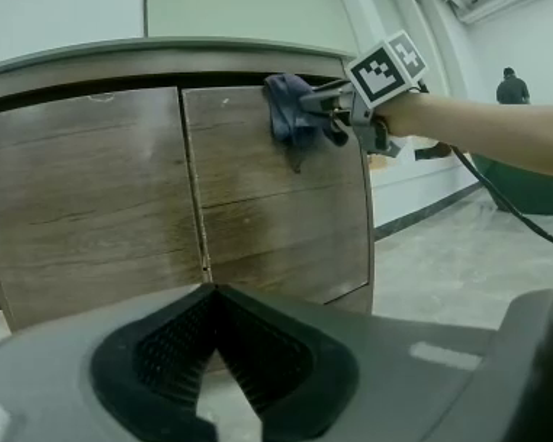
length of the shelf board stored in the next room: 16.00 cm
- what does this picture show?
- a wooden cabinet front being wiped with a dark blue cloth held in a gripper that has black and white square markers on it.
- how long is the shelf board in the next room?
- 16.00 cm
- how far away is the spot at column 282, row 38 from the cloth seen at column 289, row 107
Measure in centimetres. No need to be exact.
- Approx. 117 centimetres
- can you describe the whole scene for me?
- a hand-held gripper is pressing a dark blue cloth against the front of a wooden cabinet, with someone's arm reaching in from the right. the gripper filming this has dark jaws at the bottom of the view. behind it there's a pale shiny floor, white walls and a person in dark clothes in the distance.
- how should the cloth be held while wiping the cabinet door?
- grip it firmly and press lightly
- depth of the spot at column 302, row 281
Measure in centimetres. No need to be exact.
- Approx. 44 centimetres
